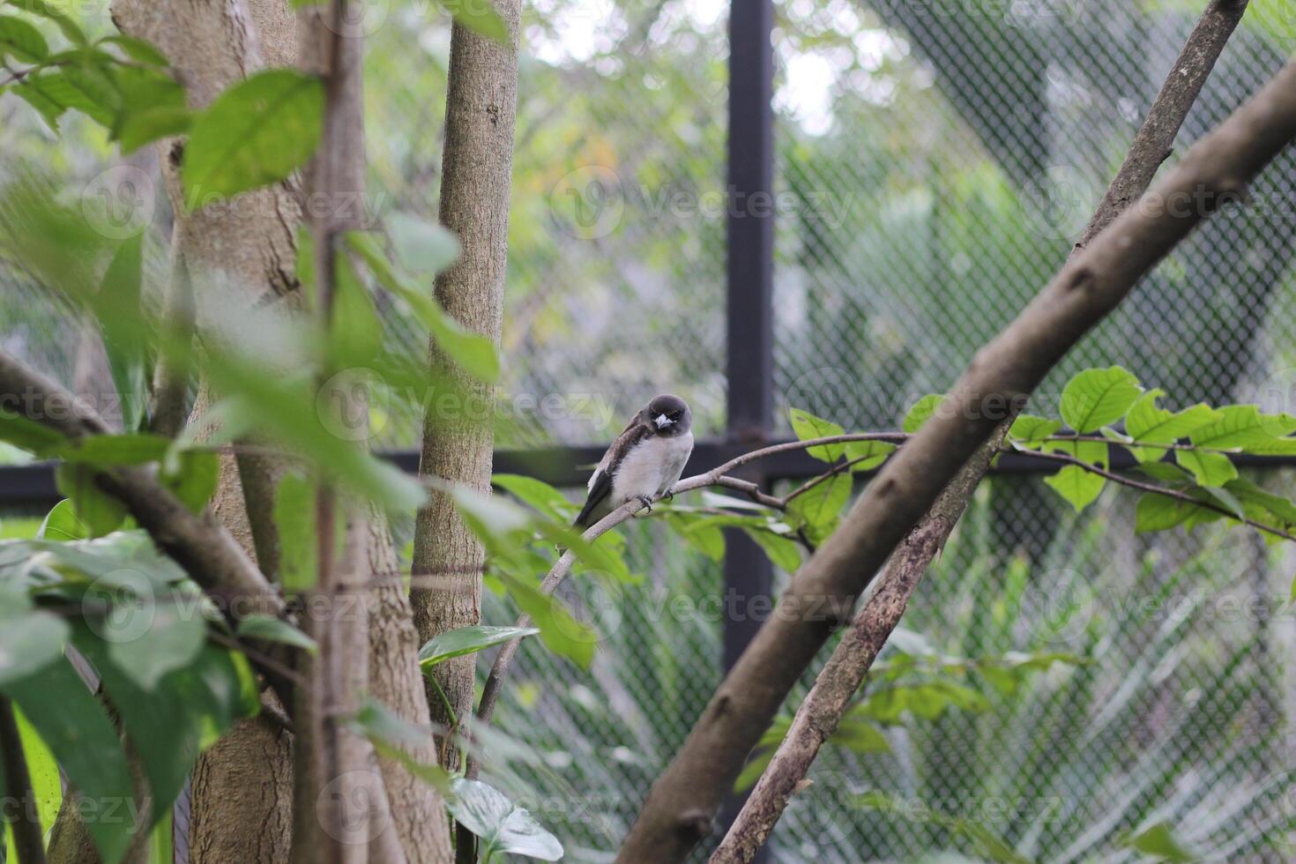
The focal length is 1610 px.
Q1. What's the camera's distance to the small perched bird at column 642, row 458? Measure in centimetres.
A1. 114.0 centimetres or so.

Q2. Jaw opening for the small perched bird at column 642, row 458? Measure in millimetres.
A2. Approximately 52 millimetres.

